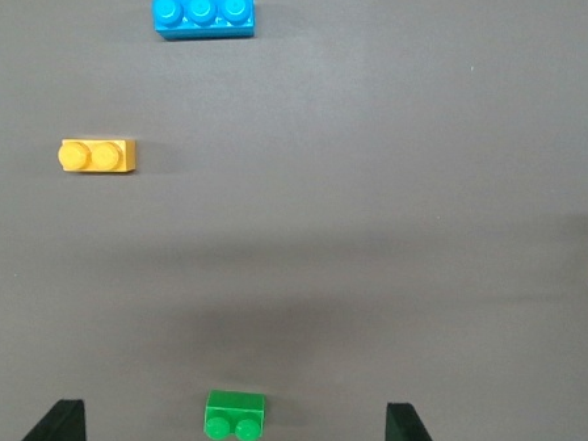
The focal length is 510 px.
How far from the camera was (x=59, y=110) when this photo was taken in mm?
518

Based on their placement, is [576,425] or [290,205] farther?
[576,425]

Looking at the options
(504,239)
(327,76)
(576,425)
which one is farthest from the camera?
(576,425)

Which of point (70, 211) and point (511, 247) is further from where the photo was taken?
point (511, 247)

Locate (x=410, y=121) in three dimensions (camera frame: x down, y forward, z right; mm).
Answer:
(-105, 543, 122)

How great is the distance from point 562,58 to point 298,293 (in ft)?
1.22

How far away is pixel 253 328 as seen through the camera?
0.57 metres

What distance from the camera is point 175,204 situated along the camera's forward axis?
1.777 ft

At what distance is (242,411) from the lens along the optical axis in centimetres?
54.4

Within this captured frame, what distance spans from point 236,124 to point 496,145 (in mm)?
278

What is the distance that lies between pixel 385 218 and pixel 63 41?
38.4 cm

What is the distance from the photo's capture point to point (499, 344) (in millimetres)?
590

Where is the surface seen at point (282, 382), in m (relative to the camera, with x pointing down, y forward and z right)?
(0.186, 0.582, -0.013)

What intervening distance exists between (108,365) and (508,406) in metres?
0.47

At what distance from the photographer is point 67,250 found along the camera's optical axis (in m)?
0.54

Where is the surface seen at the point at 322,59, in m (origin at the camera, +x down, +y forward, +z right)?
(-0.166, 0.527, 0.029)

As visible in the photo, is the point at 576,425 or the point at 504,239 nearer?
the point at 504,239

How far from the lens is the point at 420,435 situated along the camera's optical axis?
0.13m

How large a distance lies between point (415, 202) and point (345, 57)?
17.1 centimetres

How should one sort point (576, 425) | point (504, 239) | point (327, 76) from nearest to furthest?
point (327, 76) < point (504, 239) < point (576, 425)

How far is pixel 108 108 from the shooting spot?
52.1 cm

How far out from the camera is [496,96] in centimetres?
54.4

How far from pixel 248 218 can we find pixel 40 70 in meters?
0.27
